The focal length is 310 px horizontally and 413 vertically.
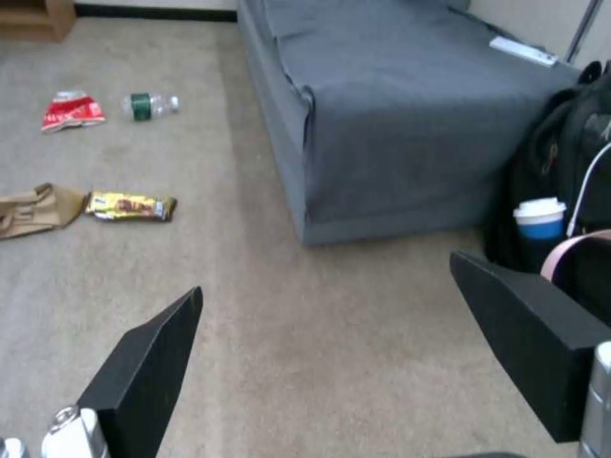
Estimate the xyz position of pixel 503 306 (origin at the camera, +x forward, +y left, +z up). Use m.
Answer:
(0.099, -0.063, -0.019)

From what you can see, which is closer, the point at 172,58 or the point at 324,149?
the point at 324,149

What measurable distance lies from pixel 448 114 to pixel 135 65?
127.1 cm

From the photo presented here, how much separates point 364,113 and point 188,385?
471mm

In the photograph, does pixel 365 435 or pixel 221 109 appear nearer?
pixel 365 435

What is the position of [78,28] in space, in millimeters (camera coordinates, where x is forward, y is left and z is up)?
(1499, 1104, 721)

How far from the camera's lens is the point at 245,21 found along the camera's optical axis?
1169mm

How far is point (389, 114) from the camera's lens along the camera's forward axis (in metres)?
0.578

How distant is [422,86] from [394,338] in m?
0.383

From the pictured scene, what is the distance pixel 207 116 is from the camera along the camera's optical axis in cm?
111.0

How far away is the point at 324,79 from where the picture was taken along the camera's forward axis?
0.578 m

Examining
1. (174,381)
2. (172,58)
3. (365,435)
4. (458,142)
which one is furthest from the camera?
(172,58)

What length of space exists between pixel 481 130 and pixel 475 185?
0.119 metres

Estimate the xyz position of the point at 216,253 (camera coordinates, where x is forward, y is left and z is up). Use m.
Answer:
(0.720, 0.205, -0.048)

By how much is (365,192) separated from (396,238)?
0.713ft

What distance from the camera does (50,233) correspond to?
0.701 meters

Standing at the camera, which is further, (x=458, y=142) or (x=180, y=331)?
(x=458, y=142)

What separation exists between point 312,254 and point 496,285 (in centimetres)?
65.1

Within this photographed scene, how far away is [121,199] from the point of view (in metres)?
0.769

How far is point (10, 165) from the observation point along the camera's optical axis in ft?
2.736

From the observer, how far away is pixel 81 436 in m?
0.064

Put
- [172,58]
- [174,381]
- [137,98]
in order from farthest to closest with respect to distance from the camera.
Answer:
1. [172,58]
2. [137,98]
3. [174,381]

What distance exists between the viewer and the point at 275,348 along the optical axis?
591mm
